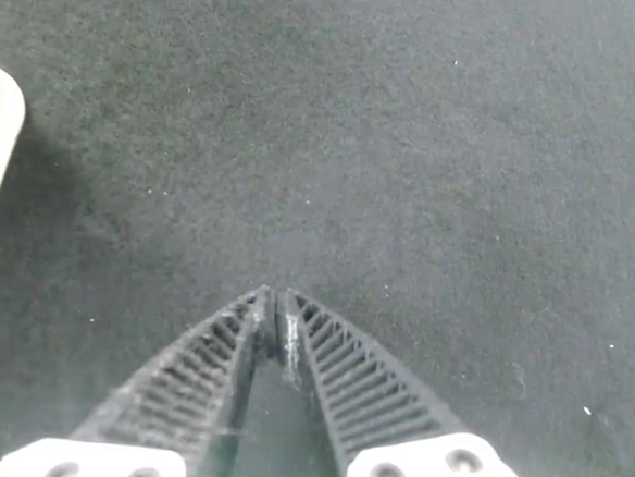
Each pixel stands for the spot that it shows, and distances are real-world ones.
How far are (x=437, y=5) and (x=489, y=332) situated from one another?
16.6 centimetres

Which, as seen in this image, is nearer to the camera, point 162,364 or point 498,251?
point 162,364

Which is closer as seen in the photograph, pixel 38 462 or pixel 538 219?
pixel 38 462

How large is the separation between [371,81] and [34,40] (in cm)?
13.7

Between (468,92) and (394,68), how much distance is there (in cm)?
3.9

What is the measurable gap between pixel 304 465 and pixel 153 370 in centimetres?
8.6

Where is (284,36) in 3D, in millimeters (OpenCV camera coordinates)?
(-15, -90, 219)

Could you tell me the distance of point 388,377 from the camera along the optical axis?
10.1 centimetres

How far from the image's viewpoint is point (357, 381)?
0.329 feet

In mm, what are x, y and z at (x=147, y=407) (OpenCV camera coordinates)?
(-31, 31, 90)

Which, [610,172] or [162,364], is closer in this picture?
[162,364]

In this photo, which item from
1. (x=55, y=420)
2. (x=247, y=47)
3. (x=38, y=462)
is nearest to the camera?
(x=38, y=462)

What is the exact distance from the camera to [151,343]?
16.5 cm

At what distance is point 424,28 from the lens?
24.3 cm

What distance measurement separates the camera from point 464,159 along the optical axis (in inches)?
8.85

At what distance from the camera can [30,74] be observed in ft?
0.60

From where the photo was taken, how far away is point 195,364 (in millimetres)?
103

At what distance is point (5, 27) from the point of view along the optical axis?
18.7 centimetres

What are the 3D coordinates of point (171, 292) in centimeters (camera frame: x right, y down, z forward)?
(-5.1, 1.9, 17.1)

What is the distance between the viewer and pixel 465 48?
247 millimetres

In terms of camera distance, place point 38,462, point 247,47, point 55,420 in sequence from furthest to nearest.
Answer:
point 247,47 → point 55,420 → point 38,462

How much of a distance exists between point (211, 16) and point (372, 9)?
0.258 feet

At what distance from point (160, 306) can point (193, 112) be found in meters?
0.08
